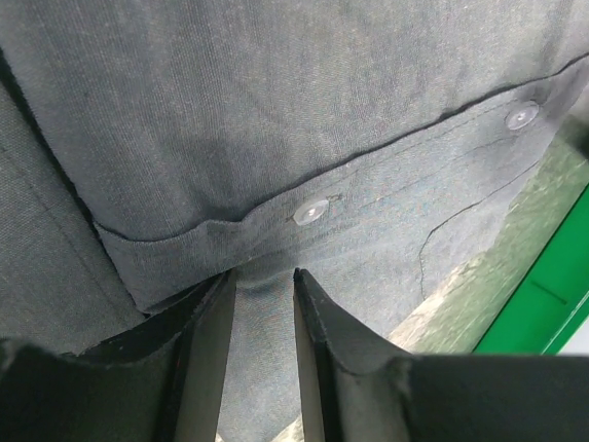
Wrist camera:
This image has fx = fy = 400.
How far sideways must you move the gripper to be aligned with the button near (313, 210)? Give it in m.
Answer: right 0.019 m
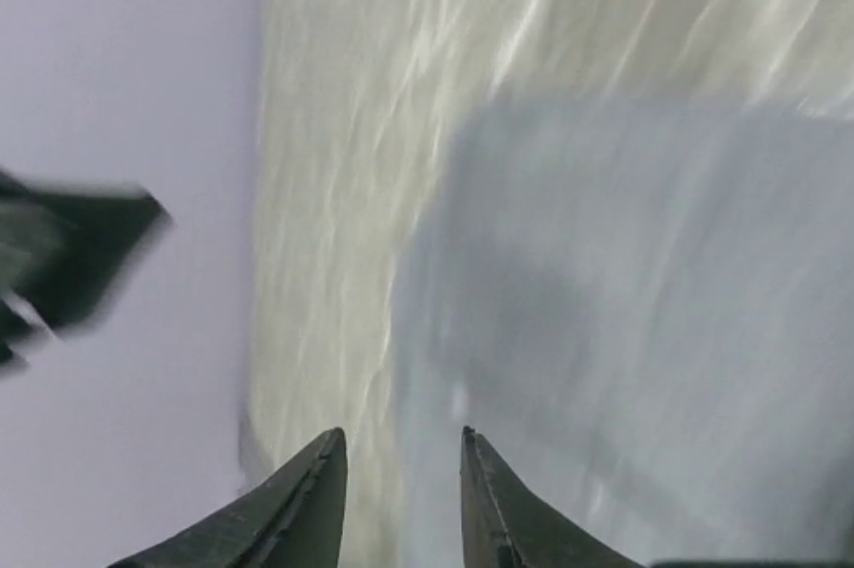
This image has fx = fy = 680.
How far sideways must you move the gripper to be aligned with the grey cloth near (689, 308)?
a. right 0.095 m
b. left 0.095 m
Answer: a
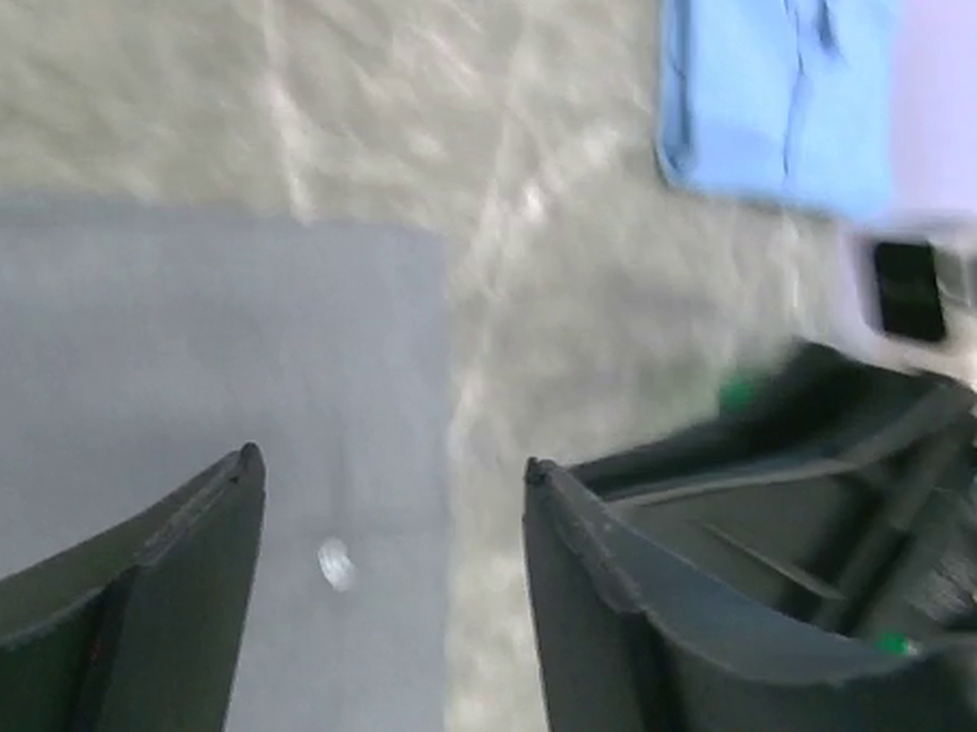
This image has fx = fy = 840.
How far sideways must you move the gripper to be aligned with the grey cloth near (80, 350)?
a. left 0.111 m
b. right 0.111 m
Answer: a
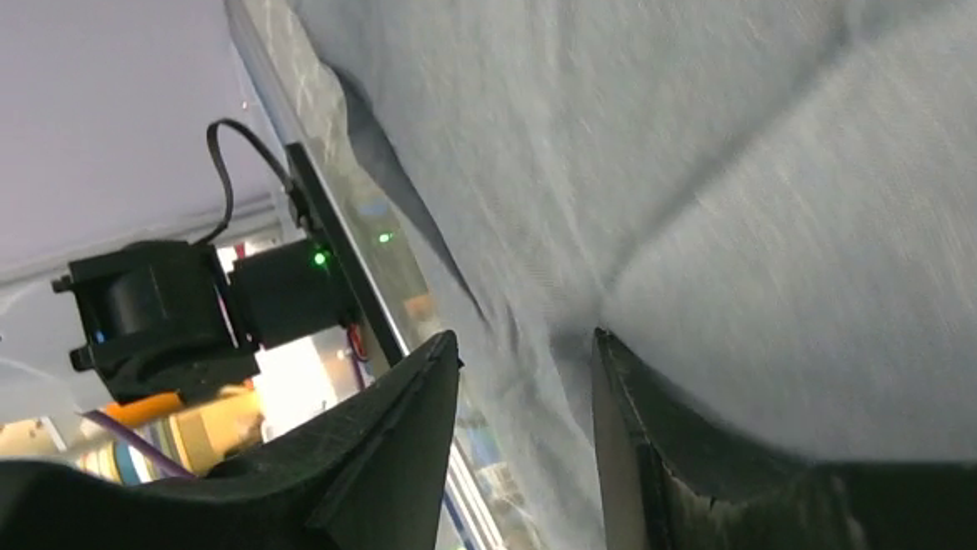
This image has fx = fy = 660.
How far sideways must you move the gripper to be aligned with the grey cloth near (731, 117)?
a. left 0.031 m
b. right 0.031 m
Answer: b
